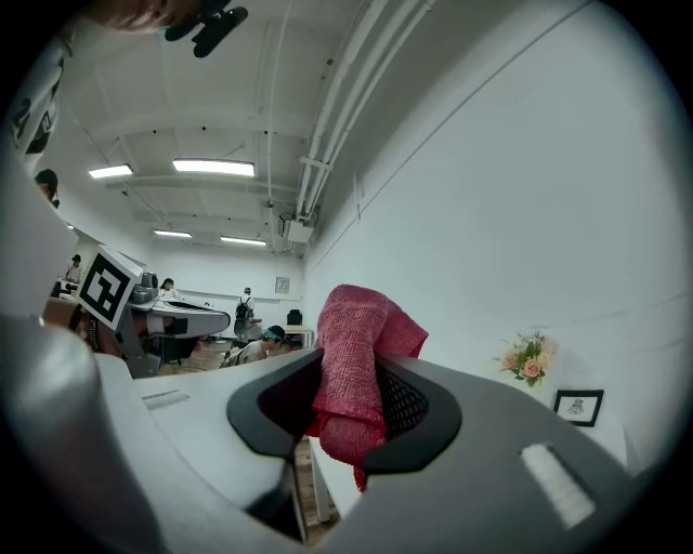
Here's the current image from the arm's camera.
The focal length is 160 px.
**Question:** Of the spot at pixel (340, 147) and the spot at pixel (216, 341), which sits deeper in the scene?
**Answer:** The spot at pixel (216, 341).

